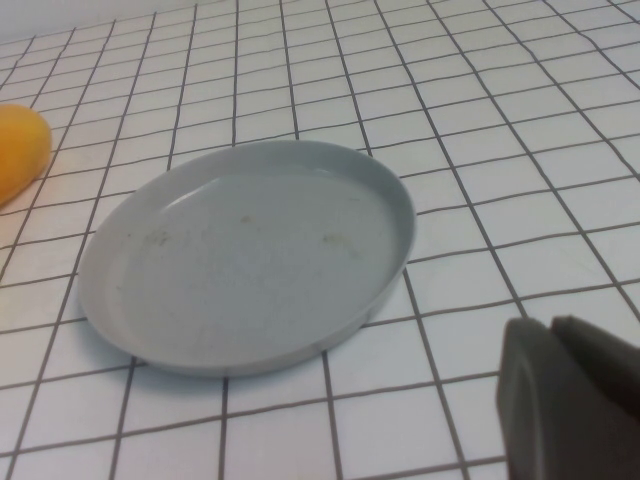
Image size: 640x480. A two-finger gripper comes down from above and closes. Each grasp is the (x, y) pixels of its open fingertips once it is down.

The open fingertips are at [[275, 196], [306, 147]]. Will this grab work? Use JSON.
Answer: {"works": true}

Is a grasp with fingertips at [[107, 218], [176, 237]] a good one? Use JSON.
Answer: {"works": true}

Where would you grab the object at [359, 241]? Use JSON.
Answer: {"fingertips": [[94, 397], [168, 310]]}

